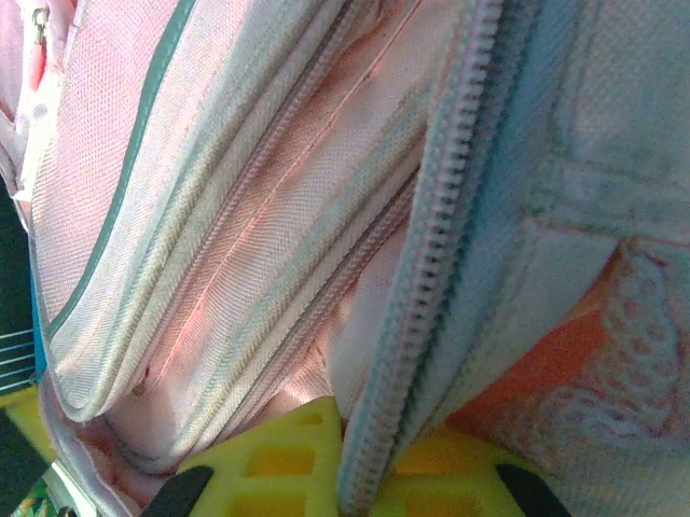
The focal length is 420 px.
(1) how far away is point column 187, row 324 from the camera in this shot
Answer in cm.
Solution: around 13 cm
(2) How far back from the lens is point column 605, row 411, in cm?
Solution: around 7 cm
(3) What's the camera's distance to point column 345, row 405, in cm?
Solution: around 8 cm
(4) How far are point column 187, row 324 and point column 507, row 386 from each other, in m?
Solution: around 0.09 m
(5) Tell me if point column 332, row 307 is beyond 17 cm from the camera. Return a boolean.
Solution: false
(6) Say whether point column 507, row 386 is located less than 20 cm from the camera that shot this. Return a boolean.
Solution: true
